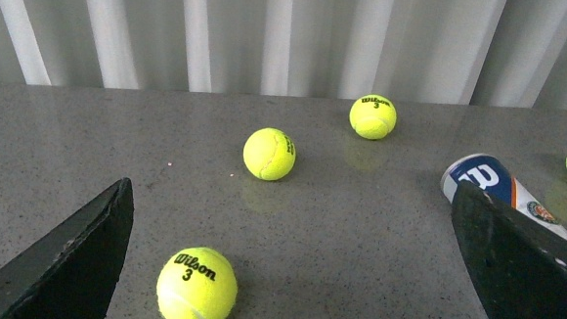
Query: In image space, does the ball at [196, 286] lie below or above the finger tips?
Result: below
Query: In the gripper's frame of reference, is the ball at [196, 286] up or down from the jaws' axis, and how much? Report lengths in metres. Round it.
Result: 0.21 down
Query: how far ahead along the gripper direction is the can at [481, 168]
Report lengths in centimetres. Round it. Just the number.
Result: 25
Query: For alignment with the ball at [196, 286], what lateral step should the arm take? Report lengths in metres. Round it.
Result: 0.05 left
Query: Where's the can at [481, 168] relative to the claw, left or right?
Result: right
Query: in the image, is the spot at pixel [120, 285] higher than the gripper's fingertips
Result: no
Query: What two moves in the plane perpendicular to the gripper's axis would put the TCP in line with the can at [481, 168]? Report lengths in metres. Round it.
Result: 0.24 right / 0.19 down
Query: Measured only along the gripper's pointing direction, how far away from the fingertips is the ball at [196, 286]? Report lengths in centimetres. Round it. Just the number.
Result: 12
